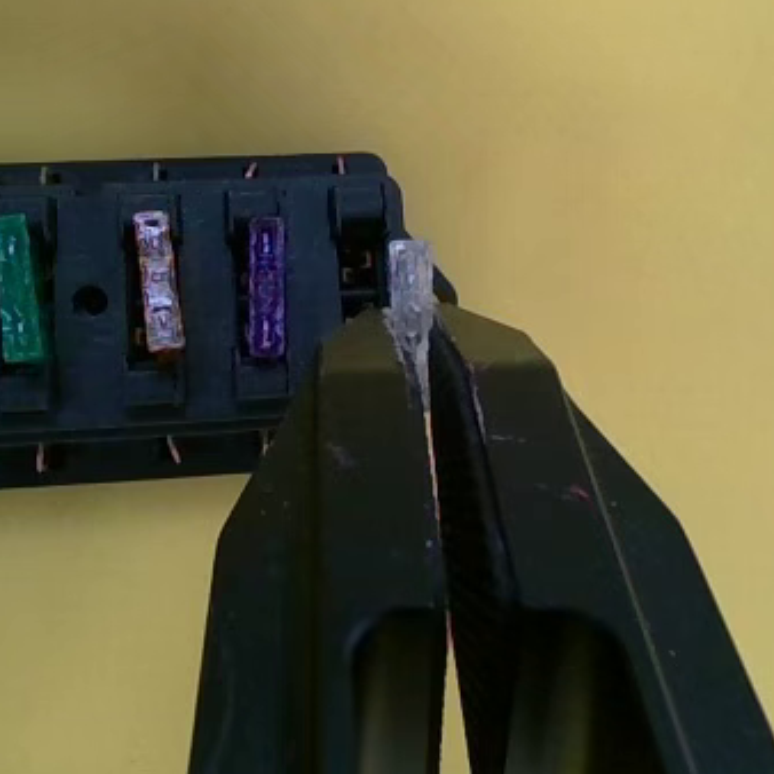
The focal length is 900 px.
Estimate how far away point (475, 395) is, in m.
0.075
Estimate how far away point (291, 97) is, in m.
0.157
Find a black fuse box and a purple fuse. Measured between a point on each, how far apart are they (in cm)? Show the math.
Black fuse box: at (106, 411), depth ≈ 12.2 cm
Purple fuse: at (269, 234), depth ≈ 12.4 cm
Offset across the image ≈ 3.2 cm
Depth offset = 12.4 − 12.2 = 0.2 cm
Total distance = √(offset across the image² + depth offset²) = √(3.2² + 0.2²) = 3.2 cm
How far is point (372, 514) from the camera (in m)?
0.064
